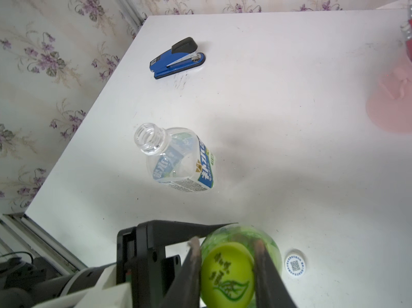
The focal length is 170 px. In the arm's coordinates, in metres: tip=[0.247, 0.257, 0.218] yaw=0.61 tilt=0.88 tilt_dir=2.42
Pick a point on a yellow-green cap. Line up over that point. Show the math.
Yellow-green cap: at (227, 275)
Where the gripper would land: (227, 251)
Gap right in the picture ≈ 0.003 m
Gap up in the picture ≈ -0.007 m
Picture right, in the arm's axes = (cos(yaw), sin(yaw)) = (cos(0.61), sin(0.61)) = (0.820, 0.573)
Picture up, in the arm's axes = (-sin(yaw), cos(yaw)) = (-0.573, 0.820)
Move = gap right × picture right + gap up × picture up = 0.003 × (0.820, 0.573) + (-0.007) × (-0.573, 0.820) = (0.006, -0.004) m
Target = tip + move = (0.247, 0.257) + (0.006, -0.004) = (0.253, 0.253) m
Distance to move = √(0.006² + (-0.004)²) = 0.007 m
Already lined up (within 0.02 m)? 0.007 < 0.02, so yes
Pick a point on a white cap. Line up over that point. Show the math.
White cap: at (295, 266)
Where the gripper would land: (227, 251)
Gap right in the picture ≈ 0.046 m
Gap up in the picture ≈ -0.038 m
Picture right, in the arm's axes = (cos(yaw), sin(yaw)) = (cos(0.61), sin(0.61)) = (0.820, 0.573)
Picture up, in the arm's axes = (-sin(yaw), cos(yaw)) = (-0.573, 0.820)
Move = gap right × picture right + gap up × picture up = 0.046 × (0.820, 0.573) + (-0.038) × (-0.573, 0.820) = (0.059, -0.005) m
Target = tip + move = (0.247, 0.257) + (0.059, -0.005) = (0.306, 0.252) m
Distance to move = √(0.059² + (-0.005)²) = 0.059 m
Already lined up (within 0.02 m)? 0.059 ≥ 0.02, so no
